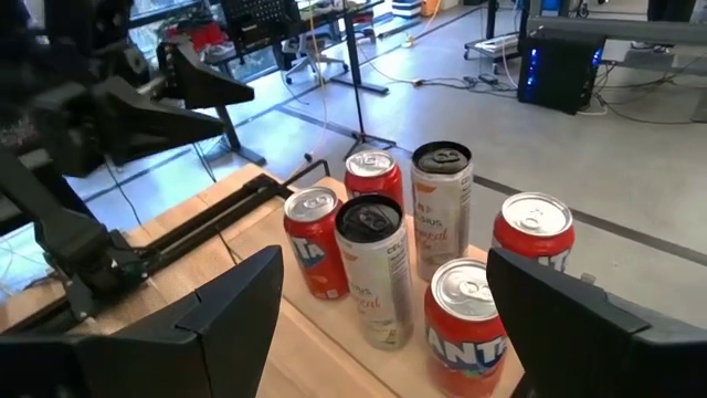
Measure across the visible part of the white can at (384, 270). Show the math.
Physical size ~ 4.9 cm
Edges: (348, 276), (408, 267)
Apparent size = sqrt((408 - 348)**2 + (276 - 267)**2) = 61 px
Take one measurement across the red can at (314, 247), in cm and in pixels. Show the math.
Physical size ~ 12.5 cm
Edges: (310, 187), (319, 297)
Apparent size = sqrt((319 - 310)**2 + (297 - 187)**2) = 110 px
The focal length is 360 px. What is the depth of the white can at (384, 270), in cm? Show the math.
Depth = focal length * physical size / apparent size = 360 * 4.9 / 61 = 28.9 cm
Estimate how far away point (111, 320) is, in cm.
61.6
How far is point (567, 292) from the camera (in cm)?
7.5
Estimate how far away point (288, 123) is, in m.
3.127
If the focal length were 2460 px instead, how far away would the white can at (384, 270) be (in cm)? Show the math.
Depth = focal length * physical size / apparent size = 2460 * 4.9 / 61 = 197.6 cm
